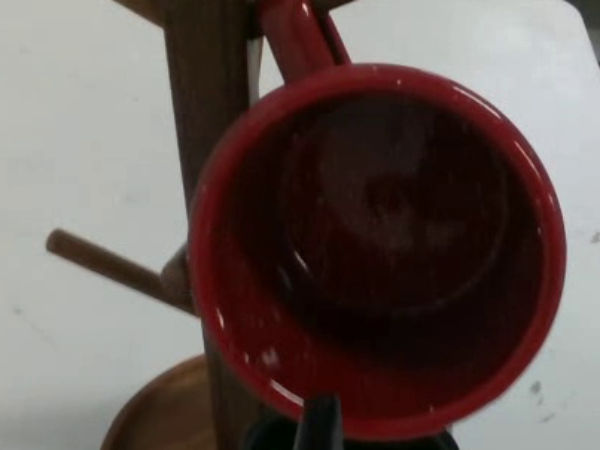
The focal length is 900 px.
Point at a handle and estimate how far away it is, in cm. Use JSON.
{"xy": [304, 39], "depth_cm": 23.5}
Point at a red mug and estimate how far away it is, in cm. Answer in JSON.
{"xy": [377, 251], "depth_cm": 31.3}
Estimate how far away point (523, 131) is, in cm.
64.7
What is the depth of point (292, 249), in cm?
30.7
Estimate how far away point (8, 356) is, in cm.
48.1
